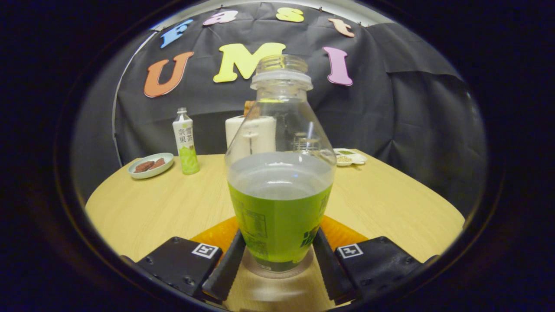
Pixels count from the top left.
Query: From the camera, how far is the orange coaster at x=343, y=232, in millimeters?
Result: 93 millimeters
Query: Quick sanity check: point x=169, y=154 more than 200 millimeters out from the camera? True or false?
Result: True
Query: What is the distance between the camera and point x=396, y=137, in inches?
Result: 27.3 inches
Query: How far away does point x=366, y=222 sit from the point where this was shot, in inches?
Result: 7.5 inches
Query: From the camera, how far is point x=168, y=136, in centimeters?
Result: 50.7 centimeters
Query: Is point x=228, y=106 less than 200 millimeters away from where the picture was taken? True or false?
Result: False
